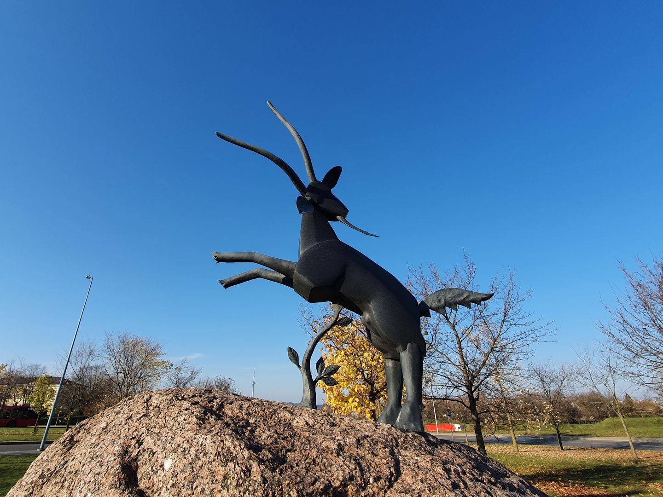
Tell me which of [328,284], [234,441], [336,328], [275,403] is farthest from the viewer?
[336,328]

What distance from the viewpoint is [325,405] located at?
13.2m

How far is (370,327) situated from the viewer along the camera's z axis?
4.41 meters

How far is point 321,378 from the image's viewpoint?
15.8 ft

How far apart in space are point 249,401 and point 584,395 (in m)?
48.4

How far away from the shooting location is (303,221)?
15.5 ft

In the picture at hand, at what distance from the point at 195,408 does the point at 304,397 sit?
1.90 metres

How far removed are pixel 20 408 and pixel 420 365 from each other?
139 ft

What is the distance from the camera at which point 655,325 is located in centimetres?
1178

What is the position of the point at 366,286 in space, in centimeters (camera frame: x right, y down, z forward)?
(38, 45, 432)

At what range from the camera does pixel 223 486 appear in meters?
2.27

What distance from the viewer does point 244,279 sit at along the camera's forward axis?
453 cm

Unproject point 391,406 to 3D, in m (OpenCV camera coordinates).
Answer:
(0.67, 1.82, 4.34)

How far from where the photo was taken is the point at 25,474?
9.30ft

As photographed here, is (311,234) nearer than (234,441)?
No

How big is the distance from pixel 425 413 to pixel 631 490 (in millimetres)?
44982

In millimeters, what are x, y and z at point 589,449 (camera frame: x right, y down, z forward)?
(15137, 11901, 23229)

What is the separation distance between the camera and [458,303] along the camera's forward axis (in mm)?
4638

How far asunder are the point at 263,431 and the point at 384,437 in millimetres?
1074

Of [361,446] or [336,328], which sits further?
[336,328]

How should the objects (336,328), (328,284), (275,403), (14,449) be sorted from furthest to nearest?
(14,449)
(336,328)
(328,284)
(275,403)

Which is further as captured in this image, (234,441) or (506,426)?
(506,426)

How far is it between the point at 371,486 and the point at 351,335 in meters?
10.7
